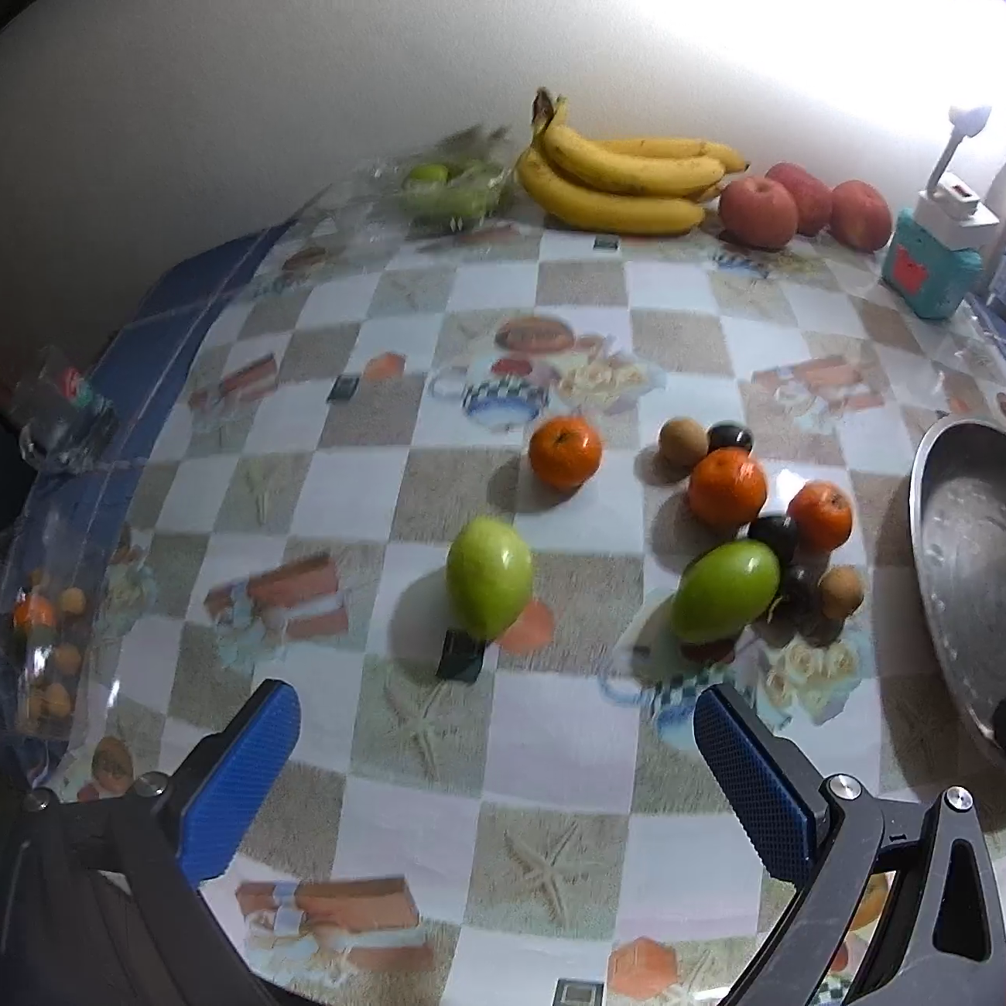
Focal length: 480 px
To turn away from the green fruit at (727, 588), should the wrist camera pan left or right? left
If a box is put right beside the green fruit at (727, 588) on its left-hand side in the picture, is it horizontally closer to the green apple at (491, 560) than the green fruit at (727, 588) is? yes
